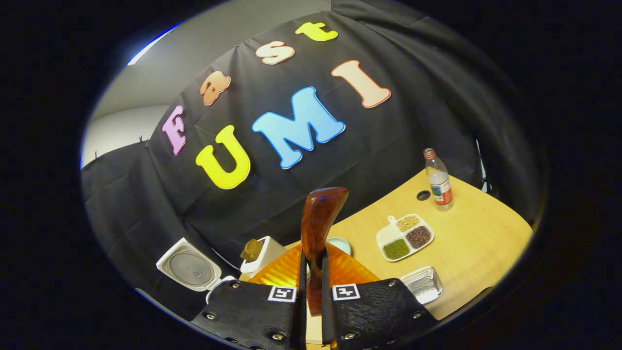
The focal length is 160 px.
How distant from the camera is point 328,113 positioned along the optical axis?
0.607 meters

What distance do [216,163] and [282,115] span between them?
0.440m

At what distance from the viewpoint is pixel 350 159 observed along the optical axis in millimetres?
647

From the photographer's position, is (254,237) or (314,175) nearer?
(314,175)

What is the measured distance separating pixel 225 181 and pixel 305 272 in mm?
786

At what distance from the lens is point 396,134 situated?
1.943 ft

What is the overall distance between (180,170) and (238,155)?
0.472 metres

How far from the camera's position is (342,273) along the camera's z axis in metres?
0.086

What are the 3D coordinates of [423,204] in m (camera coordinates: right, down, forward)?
(0.381, 0.103, 0.427)

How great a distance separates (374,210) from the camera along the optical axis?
1.952ft

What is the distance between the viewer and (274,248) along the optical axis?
1.794 feet

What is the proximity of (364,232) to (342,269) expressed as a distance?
0.484 metres

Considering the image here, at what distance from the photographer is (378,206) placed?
59.9 cm

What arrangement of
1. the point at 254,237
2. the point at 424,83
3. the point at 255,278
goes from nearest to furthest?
the point at 255,278 < the point at 424,83 < the point at 254,237

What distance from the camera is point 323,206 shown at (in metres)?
0.094

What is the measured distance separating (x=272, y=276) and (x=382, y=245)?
0.431 meters

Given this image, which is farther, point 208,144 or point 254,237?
point 254,237

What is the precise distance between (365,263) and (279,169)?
552 mm

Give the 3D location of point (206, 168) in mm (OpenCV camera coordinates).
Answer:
(-580, -56, 715)

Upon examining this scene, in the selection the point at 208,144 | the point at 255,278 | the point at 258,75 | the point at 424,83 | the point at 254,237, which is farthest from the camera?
the point at 254,237

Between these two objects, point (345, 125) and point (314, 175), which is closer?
point (345, 125)

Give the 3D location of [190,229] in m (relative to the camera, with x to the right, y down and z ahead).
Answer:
(-0.851, 0.411, 0.786)

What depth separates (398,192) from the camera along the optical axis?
58.5 centimetres
